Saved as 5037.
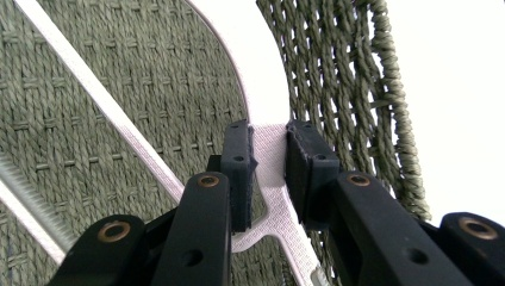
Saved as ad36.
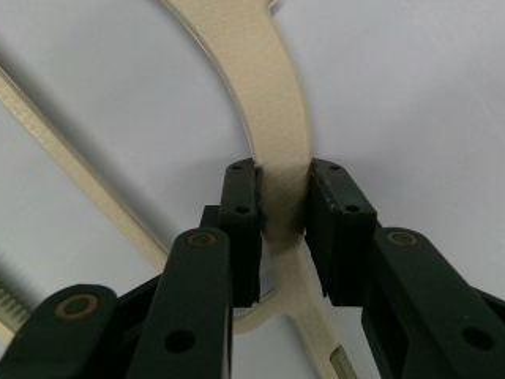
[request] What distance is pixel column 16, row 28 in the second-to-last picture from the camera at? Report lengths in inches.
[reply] 5.6 inches
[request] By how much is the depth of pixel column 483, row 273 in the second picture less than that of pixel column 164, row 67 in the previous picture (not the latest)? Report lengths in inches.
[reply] 2.5 inches
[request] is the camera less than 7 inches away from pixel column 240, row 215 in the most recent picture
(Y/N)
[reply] Y
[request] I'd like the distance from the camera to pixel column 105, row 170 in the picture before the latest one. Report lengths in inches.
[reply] 6.0 inches
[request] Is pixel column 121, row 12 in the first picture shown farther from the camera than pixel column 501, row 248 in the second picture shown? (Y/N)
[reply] Y
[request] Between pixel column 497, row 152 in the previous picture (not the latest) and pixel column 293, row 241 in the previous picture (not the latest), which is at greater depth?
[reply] pixel column 497, row 152 in the previous picture (not the latest)
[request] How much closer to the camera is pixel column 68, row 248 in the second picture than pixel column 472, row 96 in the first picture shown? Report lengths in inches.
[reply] 11.7 inches
